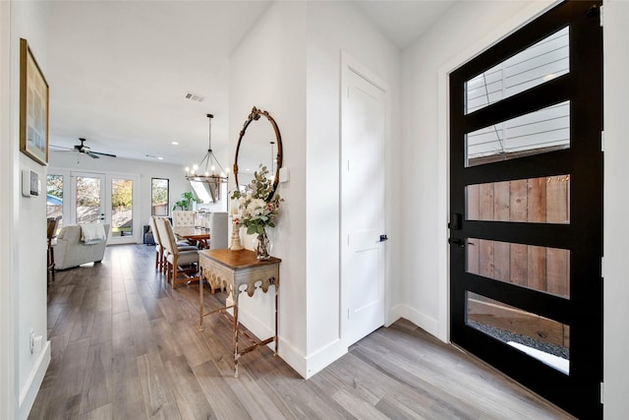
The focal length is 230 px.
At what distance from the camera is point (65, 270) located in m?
4.24

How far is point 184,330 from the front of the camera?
2.23m

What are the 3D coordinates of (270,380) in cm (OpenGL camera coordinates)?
(-30, -117, -159)

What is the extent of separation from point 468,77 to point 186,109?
13.7 ft

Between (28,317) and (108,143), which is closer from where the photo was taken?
(28,317)

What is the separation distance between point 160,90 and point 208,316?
3267 mm

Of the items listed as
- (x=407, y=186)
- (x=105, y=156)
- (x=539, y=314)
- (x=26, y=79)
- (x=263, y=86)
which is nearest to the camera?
(x=26, y=79)

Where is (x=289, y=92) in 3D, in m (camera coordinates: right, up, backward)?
(-0.19, 0.90, -1.77)

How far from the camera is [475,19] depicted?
1845mm

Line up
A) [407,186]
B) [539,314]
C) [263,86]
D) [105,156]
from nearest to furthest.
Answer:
[539,314], [263,86], [407,186], [105,156]

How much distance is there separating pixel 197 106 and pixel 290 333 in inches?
154

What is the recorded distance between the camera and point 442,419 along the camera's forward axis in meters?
1.29

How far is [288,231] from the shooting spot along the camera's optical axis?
180 cm

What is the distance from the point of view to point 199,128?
16.2 ft

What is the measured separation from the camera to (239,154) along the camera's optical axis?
236 centimetres

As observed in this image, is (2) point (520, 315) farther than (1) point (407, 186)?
No

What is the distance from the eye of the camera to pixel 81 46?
8.21 ft

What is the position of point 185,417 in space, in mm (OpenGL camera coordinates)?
(-728, -1169, -1301)

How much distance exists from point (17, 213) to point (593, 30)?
3.08 m

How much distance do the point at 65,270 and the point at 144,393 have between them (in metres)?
4.46

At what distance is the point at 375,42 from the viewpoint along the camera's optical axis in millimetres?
2201

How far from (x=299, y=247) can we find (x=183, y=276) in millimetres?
3338

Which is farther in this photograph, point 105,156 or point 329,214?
point 105,156
